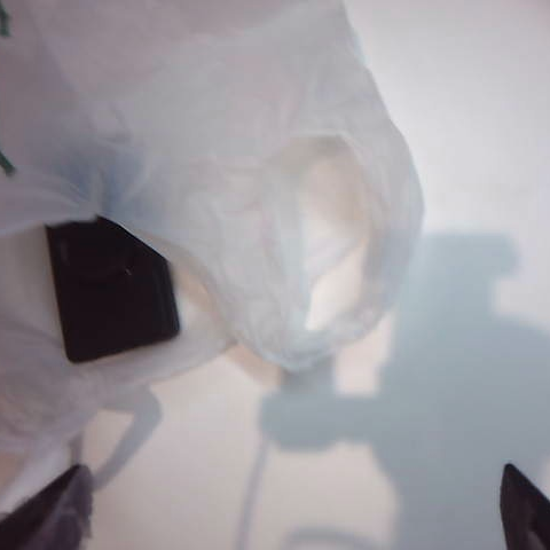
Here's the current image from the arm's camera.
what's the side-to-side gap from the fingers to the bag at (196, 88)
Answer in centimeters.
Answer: Left: 8.3 centimeters.
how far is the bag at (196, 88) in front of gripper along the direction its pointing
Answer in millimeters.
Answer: 259 millimeters.
